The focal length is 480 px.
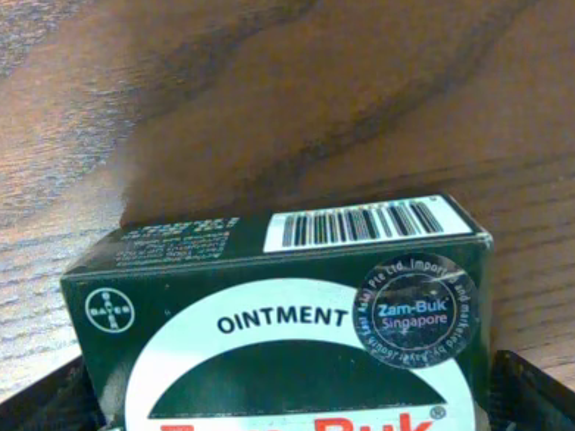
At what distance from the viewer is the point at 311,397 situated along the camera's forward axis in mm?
73

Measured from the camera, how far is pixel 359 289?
0.067m

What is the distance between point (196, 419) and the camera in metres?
0.076

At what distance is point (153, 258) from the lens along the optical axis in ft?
0.242

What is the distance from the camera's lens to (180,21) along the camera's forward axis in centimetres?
8.2

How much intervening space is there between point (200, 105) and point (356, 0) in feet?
0.106

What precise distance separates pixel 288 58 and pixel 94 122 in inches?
1.48

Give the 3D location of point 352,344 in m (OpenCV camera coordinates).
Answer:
(0.009, 0.019, 0.069)

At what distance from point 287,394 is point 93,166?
0.055 meters

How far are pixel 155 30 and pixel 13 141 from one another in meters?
0.035

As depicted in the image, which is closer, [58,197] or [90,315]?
[90,315]

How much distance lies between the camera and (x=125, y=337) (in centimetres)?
7.3

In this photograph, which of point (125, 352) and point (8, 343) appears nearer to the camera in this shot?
point (125, 352)

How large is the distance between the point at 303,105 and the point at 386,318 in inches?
1.57

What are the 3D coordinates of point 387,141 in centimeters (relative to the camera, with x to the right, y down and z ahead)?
(1.8, -1.3, 8.6)

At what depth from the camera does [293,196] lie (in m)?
0.090

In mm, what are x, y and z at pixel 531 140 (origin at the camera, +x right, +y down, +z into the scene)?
(44, -13, 84)

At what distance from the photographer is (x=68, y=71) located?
86mm

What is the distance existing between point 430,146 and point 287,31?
0.032 m

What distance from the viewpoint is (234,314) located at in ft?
0.228
